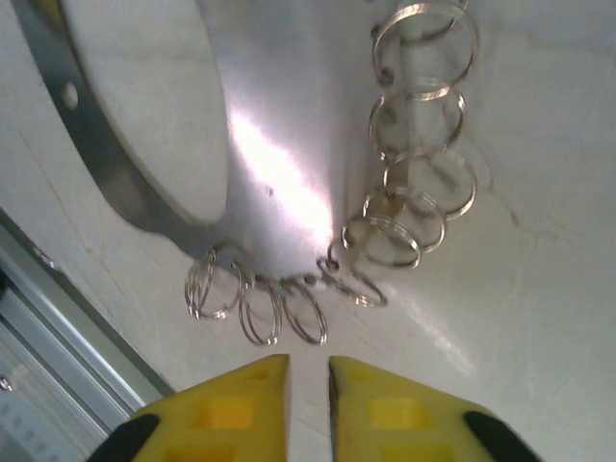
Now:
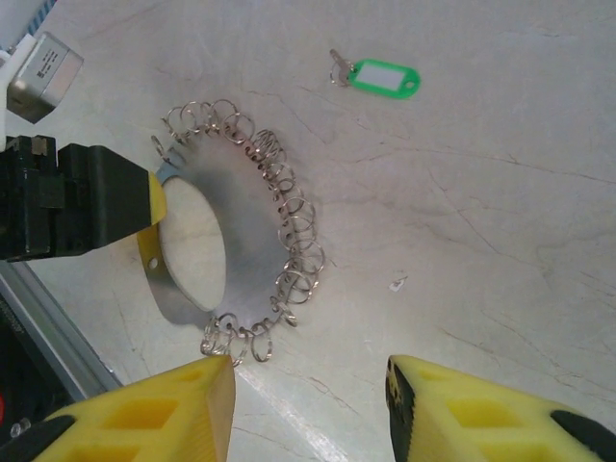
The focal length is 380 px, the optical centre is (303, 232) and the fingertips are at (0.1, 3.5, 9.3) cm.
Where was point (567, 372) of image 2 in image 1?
out of view
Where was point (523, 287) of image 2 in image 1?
out of view
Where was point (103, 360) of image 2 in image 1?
[41, 249]
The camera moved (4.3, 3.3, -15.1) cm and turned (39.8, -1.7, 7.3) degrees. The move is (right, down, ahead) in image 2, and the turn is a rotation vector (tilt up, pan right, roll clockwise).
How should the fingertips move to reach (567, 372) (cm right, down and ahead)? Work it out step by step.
In image 1: out of view, so can't triangulate
Estimated depth: about 17.1 cm
Right of the camera: about 12.0 cm
Down from the camera: about 6.4 cm
From the fingertips = (right, down, depth) - fingertips = (12.0, 6.4, 17.1) - (0.1, 3.5, 9.3) = (11.9, 2.9, 7.8) cm
Would closing now pinch that exact spot? no
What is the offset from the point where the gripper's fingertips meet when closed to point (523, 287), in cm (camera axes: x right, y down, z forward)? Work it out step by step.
In image 1: out of view, so can't triangulate
Estimated depth: about 18.7 cm
Right of the camera = (x - centre x) * depth / focal length = (523 - 303) * 18.7 / 380 = 10.8 cm
Down from the camera = (y - centre y) * depth / focal length = (287 - 232) * 18.7 / 380 = 2.7 cm
From the fingertips = (right, down, depth) - fingertips = (10.8, 2.7, 18.7) - (0.1, 3.5, 9.3) = (10.7, -0.8, 9.4) cm
Would closing now pinch that exact spot? no
